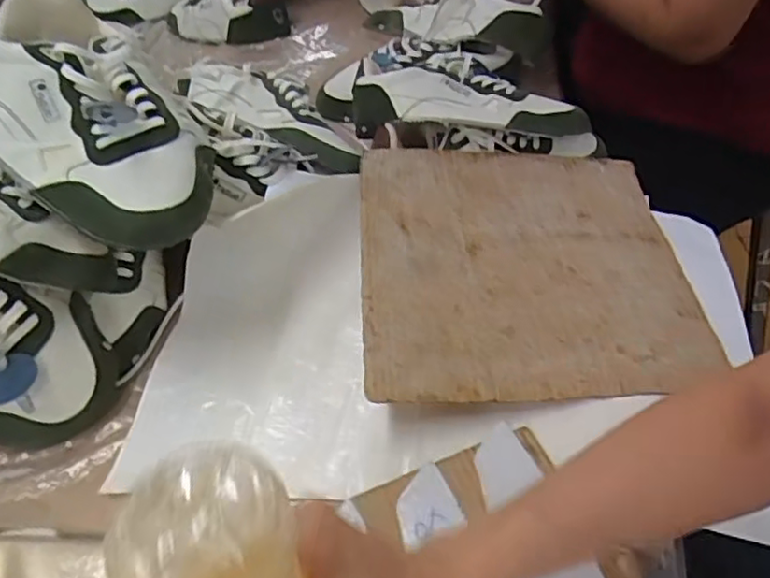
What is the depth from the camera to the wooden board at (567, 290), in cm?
57.1
